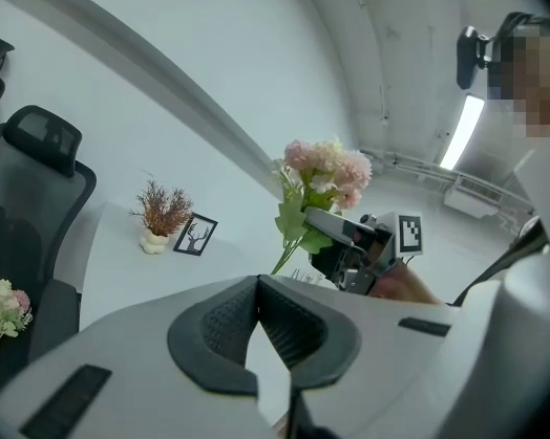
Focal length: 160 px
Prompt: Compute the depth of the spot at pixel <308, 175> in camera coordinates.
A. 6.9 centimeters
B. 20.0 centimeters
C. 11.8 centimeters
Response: B

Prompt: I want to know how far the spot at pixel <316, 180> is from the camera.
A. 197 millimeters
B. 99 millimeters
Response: A

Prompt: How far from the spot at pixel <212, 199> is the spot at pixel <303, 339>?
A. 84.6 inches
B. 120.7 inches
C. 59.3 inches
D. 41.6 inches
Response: D

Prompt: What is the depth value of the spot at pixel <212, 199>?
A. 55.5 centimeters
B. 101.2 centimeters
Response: B

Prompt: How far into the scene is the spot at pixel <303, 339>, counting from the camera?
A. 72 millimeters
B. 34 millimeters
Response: A

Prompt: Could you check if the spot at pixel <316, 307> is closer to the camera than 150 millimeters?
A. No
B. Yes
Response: B

